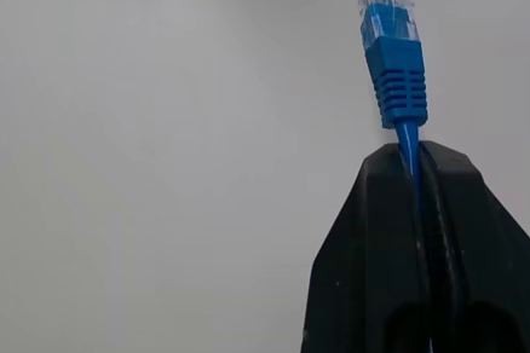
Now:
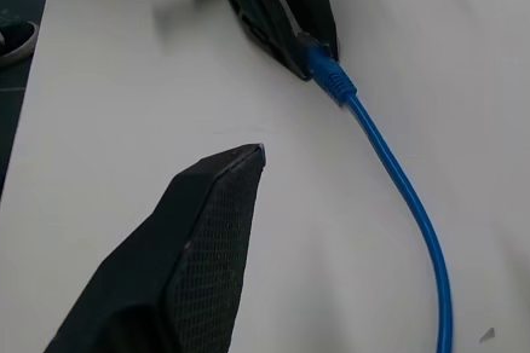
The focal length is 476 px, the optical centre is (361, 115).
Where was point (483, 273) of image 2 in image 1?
hidden
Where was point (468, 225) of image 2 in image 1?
hidden
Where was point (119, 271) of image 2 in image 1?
on the gripper
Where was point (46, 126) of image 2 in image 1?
out of view
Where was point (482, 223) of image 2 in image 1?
hidden
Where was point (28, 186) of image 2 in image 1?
out of view
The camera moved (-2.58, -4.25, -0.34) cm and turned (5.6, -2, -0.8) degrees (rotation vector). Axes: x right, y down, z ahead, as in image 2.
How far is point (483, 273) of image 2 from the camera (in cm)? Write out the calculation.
Match in image 1: hidden, so can't triangulate
Estimated depth ~ 17.6 cm
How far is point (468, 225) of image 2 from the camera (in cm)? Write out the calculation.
Match in image 1: hidden, so can't triangulate
Estimated depth ~ 18.6 cm
